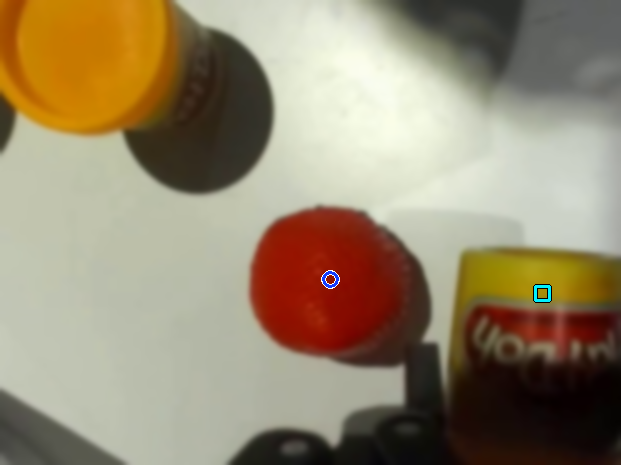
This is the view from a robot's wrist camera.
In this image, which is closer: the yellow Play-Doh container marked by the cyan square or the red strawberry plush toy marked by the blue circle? That's the yellow Play-Doh container.
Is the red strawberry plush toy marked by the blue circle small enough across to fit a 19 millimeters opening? nope
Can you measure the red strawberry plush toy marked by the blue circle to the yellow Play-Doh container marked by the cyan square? Close to 61 millimeters.
